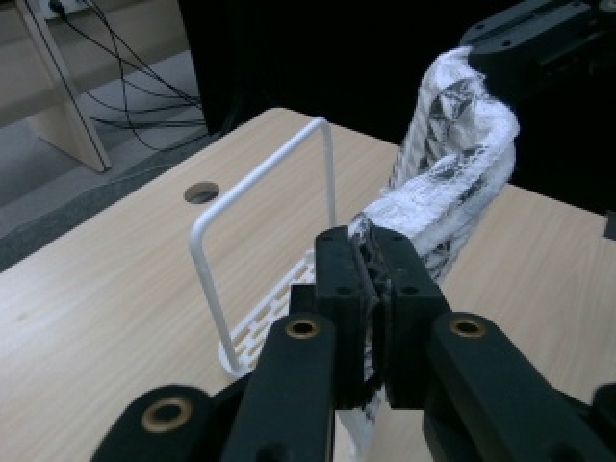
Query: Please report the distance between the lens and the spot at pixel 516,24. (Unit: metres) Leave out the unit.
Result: 0.14
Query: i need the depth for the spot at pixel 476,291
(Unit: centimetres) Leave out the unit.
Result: 43
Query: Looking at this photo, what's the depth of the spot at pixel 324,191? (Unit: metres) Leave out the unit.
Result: 0.57
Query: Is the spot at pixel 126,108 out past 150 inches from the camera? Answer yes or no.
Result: no
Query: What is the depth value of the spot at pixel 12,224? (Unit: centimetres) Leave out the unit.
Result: 153
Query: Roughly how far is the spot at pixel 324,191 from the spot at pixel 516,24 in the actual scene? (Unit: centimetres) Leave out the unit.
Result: 43
